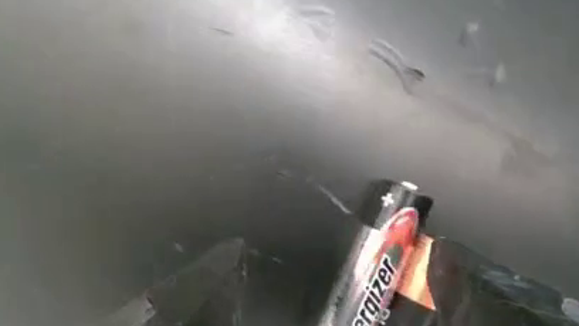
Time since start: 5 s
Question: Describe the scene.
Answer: An Energizer battery stands out at the lower part of the view, tilted with its positive end up. Dark gripper fingers show at the bottom edge on either side of it. Behind is a plain, blurry grey surface with a bright glare at the top and some scuffs or marks.

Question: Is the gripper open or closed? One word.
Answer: Open

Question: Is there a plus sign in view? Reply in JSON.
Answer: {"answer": "yes"}

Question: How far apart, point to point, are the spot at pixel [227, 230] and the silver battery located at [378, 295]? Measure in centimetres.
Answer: 4.3

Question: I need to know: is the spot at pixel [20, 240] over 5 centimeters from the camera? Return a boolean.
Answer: True

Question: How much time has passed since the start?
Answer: 5 seconds have passed since the start.

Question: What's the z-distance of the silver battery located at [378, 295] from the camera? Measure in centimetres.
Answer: 11.6

